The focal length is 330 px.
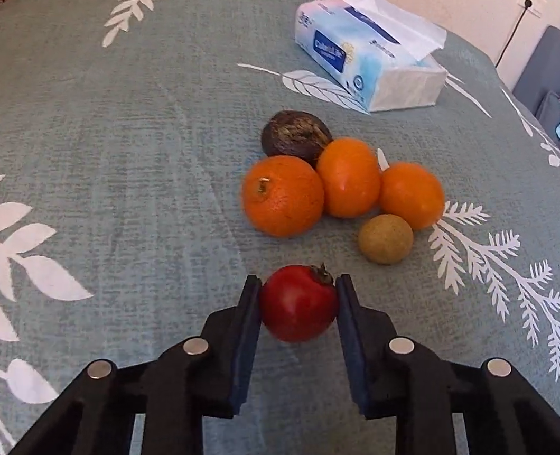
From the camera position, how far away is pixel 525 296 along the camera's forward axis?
0.558 feet

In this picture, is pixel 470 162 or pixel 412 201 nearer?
pixel 412 201

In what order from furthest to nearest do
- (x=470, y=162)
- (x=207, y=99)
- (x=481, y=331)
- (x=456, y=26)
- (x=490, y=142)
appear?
(x=456, y=26), (x=490, y=142), (x=470, y=162), (x=207, y=99), (x=481, y=331)

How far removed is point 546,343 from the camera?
0.152 meters

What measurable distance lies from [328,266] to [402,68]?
0.162 meters

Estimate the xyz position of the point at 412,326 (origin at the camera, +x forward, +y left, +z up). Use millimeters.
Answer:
(148, -65, -51)

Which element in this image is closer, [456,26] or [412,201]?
[412,201]

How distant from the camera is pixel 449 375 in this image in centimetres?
6.7

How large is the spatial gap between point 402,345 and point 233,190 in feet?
0.403

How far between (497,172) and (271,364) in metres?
0.245

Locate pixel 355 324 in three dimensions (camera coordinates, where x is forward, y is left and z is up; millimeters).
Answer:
(92, -22, -29)

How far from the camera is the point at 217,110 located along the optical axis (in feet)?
0.670

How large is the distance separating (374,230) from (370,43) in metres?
0.160

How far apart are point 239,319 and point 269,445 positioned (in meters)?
0.061

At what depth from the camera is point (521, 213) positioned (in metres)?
0.215

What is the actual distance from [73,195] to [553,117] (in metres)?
1.608

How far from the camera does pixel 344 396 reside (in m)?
0.125

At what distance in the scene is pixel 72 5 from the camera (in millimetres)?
251

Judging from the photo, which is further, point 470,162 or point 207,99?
point 470,162

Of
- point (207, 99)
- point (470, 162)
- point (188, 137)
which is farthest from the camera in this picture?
point (470, 162)

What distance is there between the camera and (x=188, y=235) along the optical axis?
15.4 centimetres

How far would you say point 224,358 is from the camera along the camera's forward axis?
0.080 m

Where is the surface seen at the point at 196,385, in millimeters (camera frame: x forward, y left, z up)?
(72, 21, -39)
